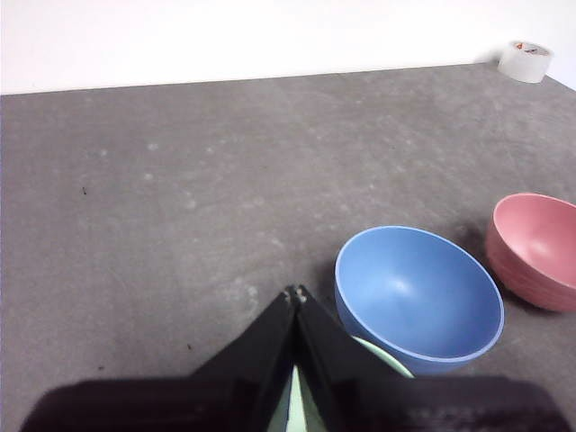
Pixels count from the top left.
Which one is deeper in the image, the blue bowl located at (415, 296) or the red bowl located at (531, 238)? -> Of the red bowl located at (531, 238) and the blue bowl located at (415, 296), the more distant from the viewpoint is the red bowl.
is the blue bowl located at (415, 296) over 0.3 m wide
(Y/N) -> N.
